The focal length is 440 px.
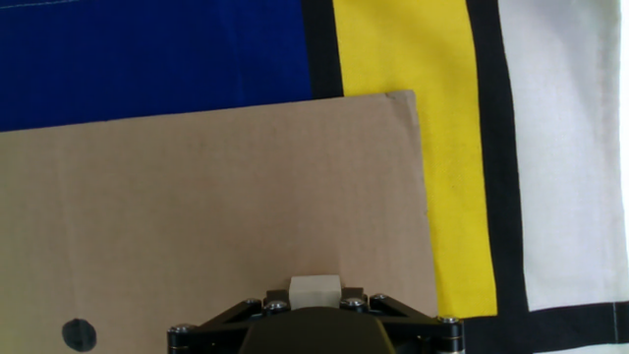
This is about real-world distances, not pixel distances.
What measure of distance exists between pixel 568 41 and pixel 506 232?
0.408 ft

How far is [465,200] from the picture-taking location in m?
0.281

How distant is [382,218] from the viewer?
28.1 cm

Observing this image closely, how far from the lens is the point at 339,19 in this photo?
0.915 ft

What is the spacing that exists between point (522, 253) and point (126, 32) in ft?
0.941

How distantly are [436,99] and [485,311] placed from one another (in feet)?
0.452

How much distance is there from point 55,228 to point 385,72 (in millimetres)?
233

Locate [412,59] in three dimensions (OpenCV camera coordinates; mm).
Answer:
(59, -78, 279)

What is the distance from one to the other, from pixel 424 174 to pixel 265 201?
102 mm

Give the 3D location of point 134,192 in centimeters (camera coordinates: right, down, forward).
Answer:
(-11.7, 0.6, 28.4)

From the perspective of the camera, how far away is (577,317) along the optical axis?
28.4 cm

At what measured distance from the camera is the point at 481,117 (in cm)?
27.9

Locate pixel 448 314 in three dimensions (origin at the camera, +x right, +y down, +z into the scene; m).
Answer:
(0.083, 0.083, 0.284)

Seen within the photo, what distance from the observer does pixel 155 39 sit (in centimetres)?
28.2

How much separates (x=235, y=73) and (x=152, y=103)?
56mm

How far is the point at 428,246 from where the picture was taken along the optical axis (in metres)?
0.281

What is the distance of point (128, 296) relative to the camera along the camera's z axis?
28.6cm

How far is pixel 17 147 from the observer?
284 mm
